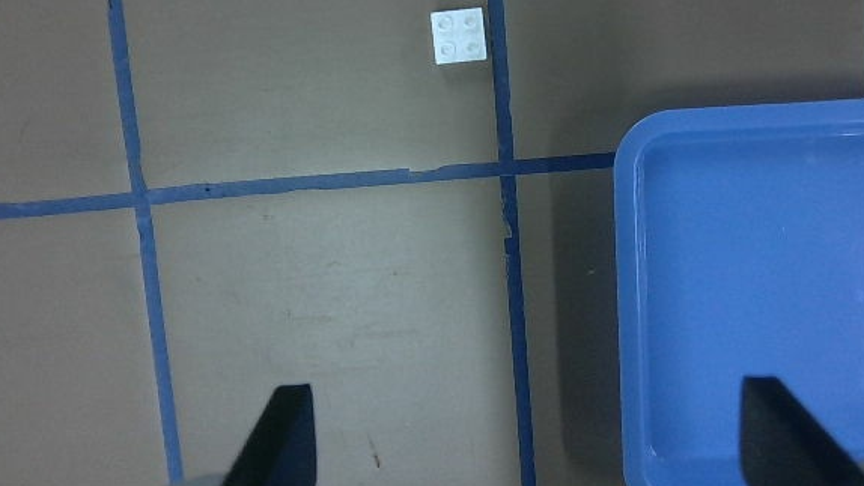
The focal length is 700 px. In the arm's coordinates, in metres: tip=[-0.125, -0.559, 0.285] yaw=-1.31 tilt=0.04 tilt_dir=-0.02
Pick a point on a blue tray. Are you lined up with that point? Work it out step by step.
Blue tray: at (783, 226)
Going straight down, the gripper lands at: (485, 199)
Gap right in the image ≈ 0.195 m
Gap up in the image ≈ -0.021 m
Image right, in the arm's axes = (cos(yaw), sin(yaw)) = (cos(-1.31), sin(-1.31)) = (0.258, -0.966)
Image up, in the arm's axes = (-sin(yaw), cos(yaw)) = (0.966, 0.258)
Move = gap right · image right + gap up · image up = 0.195 · (0.258, -0.966) + (-0.021) · (0.966, 0.258) = (0.030, -0.194) m
Goal = tip + move = (-0.125, -0.559) + (0.030, -0.194) = (-0.095, -0.753) m
Length of the move = √(0.030² + (-0.194)²) = 0.196 m
Lined up (within 0.02 m)? 0.196 ≥ 0.02, so no
